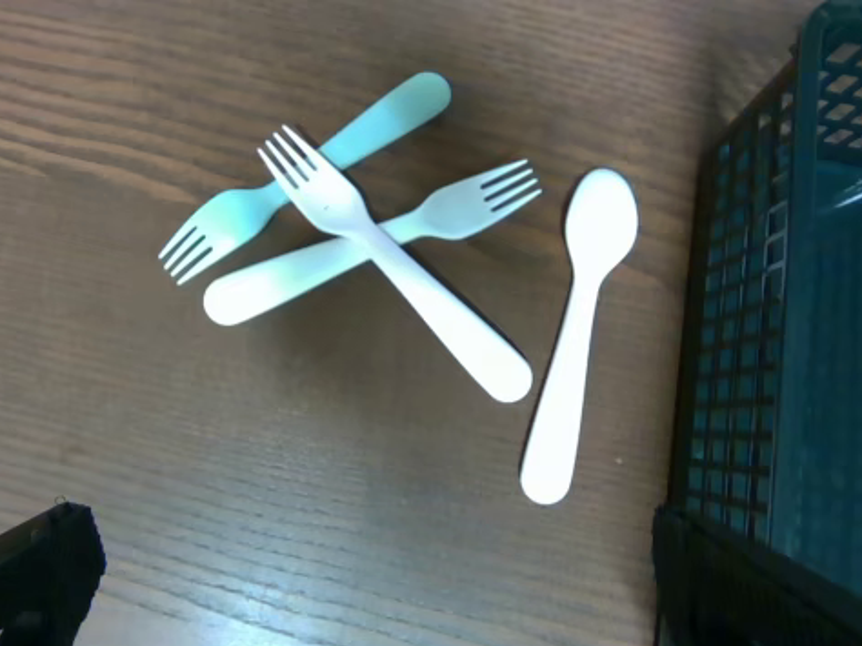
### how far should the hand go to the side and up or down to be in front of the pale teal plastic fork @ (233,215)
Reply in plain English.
That's 2.4 inches left and 0.0 inches up.

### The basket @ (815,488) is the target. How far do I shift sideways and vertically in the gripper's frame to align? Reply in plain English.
It's 7.9 inches right and 4.2 inches down.

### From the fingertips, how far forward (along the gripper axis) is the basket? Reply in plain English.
Still 5.3 inches.

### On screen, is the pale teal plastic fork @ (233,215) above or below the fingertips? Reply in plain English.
The pale teal plastic fork @ (233,215) appears above the fingertips in the camera image.

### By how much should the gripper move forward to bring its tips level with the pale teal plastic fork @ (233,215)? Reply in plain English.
About 7.5 inches, forward only.

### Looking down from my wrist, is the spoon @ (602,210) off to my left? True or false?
false

